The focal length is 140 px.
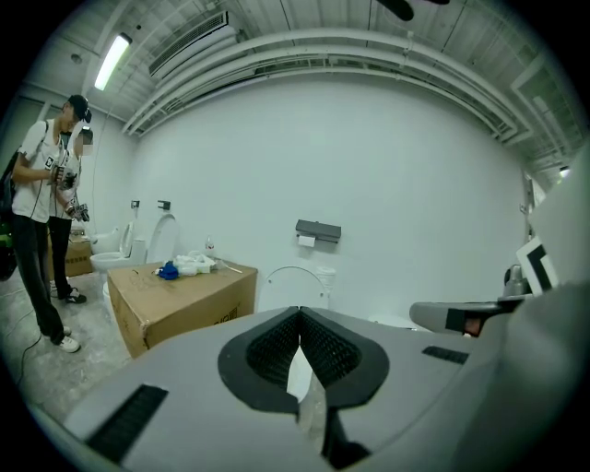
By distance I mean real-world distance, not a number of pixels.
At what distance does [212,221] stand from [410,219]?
1572mm

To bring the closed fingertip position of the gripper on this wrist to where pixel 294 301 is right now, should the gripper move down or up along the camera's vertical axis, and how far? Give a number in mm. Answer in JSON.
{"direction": "down", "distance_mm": 277}

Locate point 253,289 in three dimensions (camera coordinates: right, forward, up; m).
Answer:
(-0.339, 1.010, -0.406)

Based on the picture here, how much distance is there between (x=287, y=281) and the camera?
0.694 metres

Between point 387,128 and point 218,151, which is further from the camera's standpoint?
point 218,151

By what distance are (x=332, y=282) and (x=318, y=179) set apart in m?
0.682

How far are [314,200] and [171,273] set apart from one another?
991mm

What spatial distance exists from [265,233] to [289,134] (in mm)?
815

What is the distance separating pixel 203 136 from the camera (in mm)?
1172

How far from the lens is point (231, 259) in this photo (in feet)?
3.596

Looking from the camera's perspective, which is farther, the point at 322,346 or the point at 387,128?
the point at 387,128

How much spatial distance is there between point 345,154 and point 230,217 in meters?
1.014

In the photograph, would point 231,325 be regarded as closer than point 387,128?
Yes

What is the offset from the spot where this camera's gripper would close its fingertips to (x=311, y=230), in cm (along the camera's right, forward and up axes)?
(8.0, 75.9, 9.9)

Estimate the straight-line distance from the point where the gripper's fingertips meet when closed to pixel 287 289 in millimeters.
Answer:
621

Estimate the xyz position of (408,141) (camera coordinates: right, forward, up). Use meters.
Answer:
(0.853, 0.769, 0.734)

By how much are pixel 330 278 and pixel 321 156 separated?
82.8 cm

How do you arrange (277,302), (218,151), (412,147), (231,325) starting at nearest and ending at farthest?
(231,325) → (277,302) → (412,147) → (218,151)

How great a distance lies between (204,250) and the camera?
3.304 feet

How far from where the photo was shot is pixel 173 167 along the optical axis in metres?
1.289

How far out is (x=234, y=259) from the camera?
1090mm

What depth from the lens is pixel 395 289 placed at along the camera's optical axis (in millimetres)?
838

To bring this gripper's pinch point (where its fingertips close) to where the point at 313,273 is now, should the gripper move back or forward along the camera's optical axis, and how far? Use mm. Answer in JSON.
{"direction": "forward", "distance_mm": 564}

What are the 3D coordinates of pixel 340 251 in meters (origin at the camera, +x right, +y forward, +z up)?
(0.293, 0.915, -0.094)

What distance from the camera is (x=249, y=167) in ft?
3.403

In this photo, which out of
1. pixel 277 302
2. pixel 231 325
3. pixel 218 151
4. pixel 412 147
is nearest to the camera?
pixel 231 325

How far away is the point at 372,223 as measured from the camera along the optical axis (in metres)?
0.862
